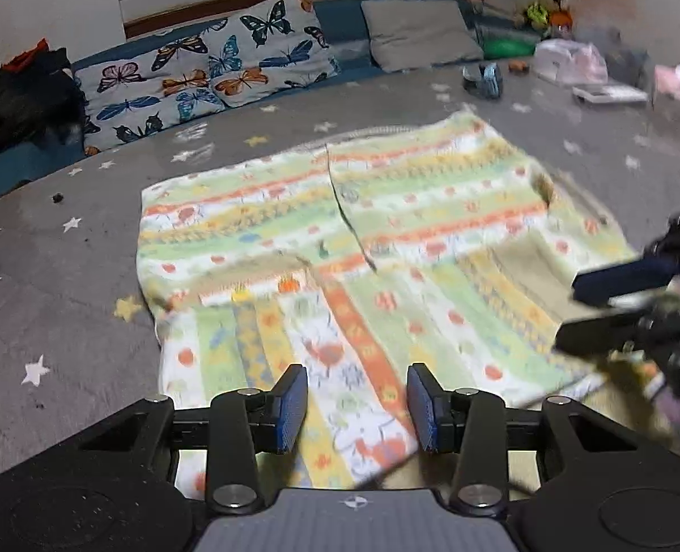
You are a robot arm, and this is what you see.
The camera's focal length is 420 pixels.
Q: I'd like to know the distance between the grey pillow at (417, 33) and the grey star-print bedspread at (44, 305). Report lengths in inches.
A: Around 84.1 in.
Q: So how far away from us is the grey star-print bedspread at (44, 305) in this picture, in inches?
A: Its depth is about 10.0 in.
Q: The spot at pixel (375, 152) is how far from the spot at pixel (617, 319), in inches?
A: Just about 11.0 in.
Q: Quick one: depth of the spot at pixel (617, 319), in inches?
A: Around 5.9 in.
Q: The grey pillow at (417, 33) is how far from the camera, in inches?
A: It's roughly 73.8 in from the lens.
